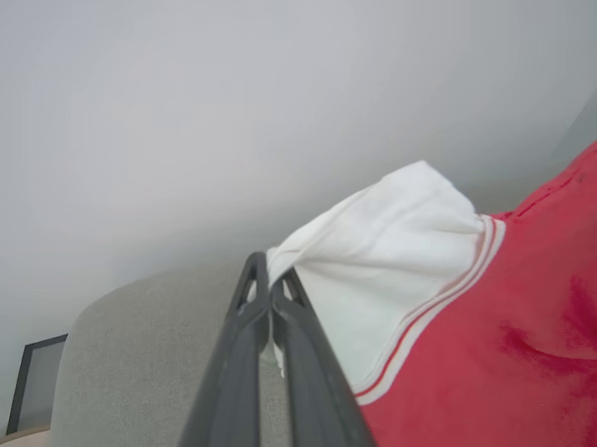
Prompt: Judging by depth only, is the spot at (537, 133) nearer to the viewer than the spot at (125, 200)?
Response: no

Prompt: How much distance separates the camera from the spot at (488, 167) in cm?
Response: 63.2

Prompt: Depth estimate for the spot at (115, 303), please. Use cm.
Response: 39.8

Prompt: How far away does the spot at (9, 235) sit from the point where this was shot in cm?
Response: 44.2

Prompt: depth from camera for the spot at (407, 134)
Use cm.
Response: 50.7

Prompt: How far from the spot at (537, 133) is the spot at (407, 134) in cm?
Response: 28.7

